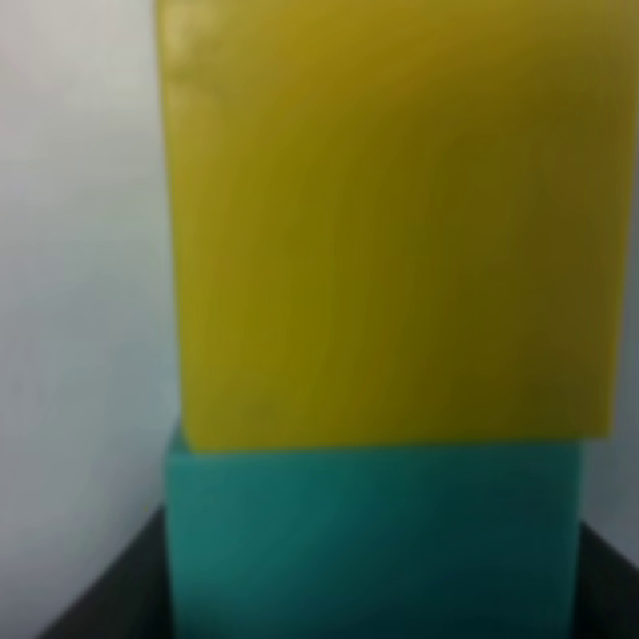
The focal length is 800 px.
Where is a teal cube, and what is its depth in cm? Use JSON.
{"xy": [372, 539], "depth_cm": 8.7}
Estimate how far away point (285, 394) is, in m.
0.083
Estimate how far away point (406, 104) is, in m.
0.076
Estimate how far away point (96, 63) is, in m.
0.103
